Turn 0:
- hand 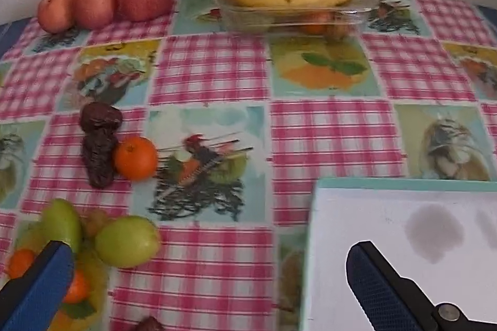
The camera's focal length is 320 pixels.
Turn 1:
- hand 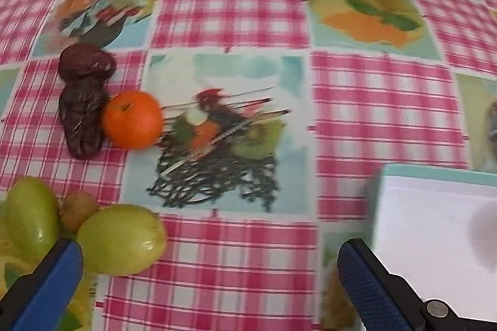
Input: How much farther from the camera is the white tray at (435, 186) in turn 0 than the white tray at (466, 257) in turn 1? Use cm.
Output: 6.1
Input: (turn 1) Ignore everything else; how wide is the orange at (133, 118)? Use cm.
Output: 3.9
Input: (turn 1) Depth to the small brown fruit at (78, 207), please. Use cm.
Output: 17.6
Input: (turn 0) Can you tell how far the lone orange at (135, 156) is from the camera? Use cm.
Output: 26.6
